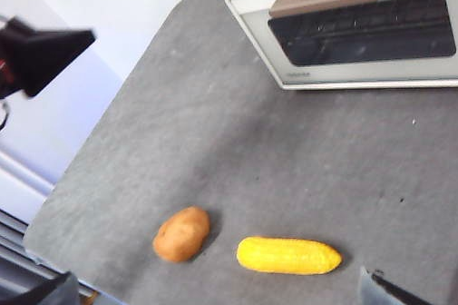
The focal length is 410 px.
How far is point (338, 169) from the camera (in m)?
0.543
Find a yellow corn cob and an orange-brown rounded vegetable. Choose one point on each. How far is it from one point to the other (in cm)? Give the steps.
Yellow corn cob: at (267, 255), depth ≈ 49.0 cm
Orange-brown rounded vegetable: at (181, 234), depth ≈ 57.5 cm
Offset across the image ≈ 11.4 cm
Depth offset = 57.5 − 49.0 = 8.5 cm
Straight-line distance = √(offset across the image² + depth offset²) = √(11.4² + 8.5²) = 14.2 cm
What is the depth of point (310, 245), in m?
0.468
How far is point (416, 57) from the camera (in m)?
0.478
